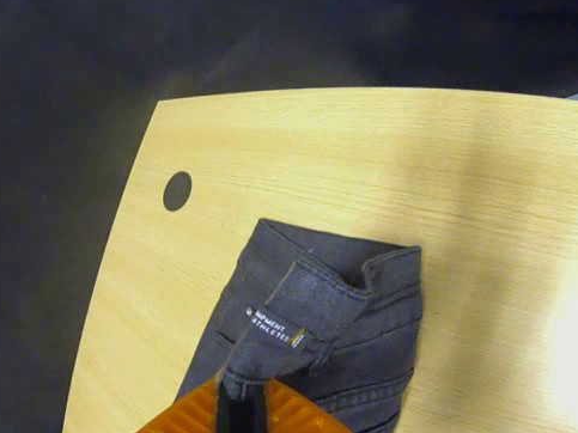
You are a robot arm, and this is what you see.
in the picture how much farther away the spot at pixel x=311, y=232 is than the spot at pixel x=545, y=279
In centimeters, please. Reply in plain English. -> It's 13.3 centimetres deeper.
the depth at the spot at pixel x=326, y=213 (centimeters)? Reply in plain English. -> Approximately 36.1 centimetres.
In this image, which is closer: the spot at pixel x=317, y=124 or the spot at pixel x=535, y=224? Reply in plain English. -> The spot at pixel x=535, y=224 is closest.
